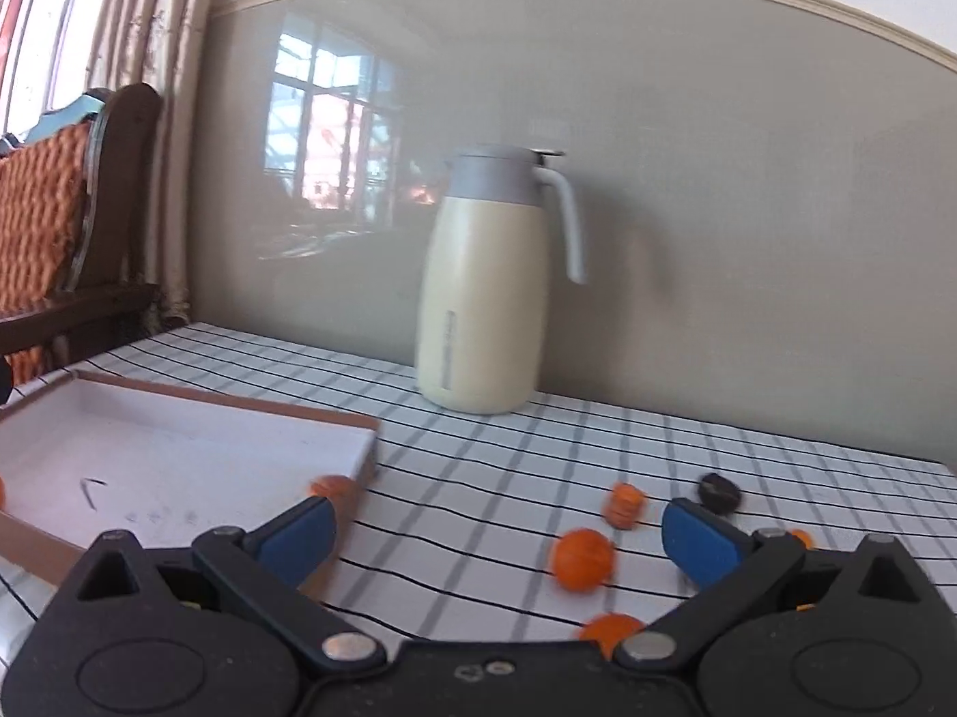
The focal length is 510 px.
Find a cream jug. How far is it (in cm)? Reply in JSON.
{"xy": [483, 287], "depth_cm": 48.9}
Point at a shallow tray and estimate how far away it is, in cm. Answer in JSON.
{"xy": [241, 404], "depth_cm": 38.2}
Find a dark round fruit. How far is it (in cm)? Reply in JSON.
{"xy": [720, 492], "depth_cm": 37.3}
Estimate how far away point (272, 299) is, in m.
0.72
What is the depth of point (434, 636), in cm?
24.6
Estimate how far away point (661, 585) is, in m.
0.30
